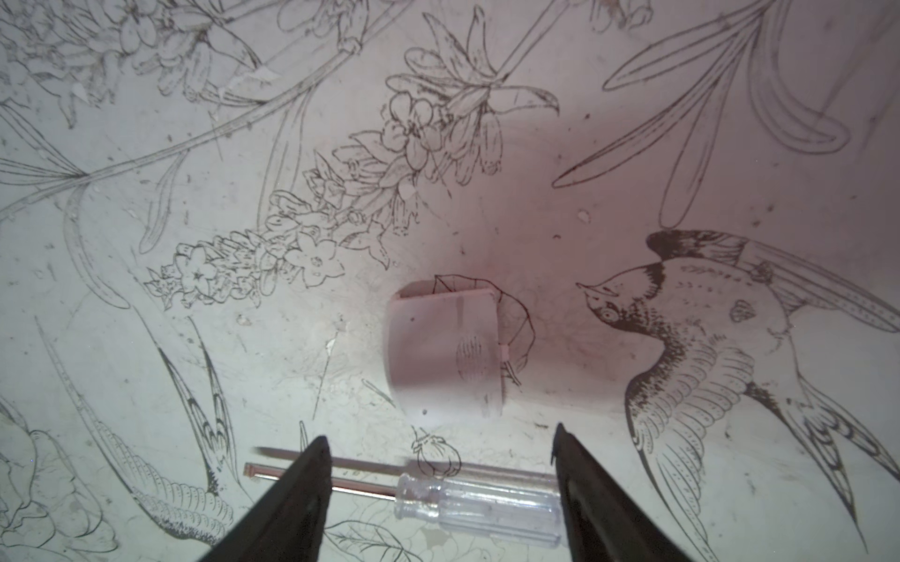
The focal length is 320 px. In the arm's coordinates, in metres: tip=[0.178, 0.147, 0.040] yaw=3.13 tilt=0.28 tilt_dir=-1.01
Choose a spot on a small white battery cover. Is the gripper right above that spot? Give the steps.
Small white battery cover: at (448, 355)
Spot straight below the gripper: (451, 389)
Gap right in the image ≈ -0.001 m
Gap up in the image ≈ 0.014 m
Image right, in the arm's axes = (cos(yaw), sin(yaw)) = (cos(3.13), sin(3.13)) = (-1.000, 0.012)
Image up, in the arm's axes = (-sin(yaw), cos(yaw)) = (-0.012, -1.000)
Move = gap right × image right + gap up × image up = -0.001 × (-1.000, 0.012) + 0.014 × (-0.012, -1.000) = (0.001, -0.014) m
Target = tip + move = (0.178, 0.147) + (0.001, -0.014) = (0.179, 0.133) m
Length of the move = √(0.001² + (-0.014)²) = 0.014 m
Lined up (within 0.02 m)? 0.014 < 0.02, so yes
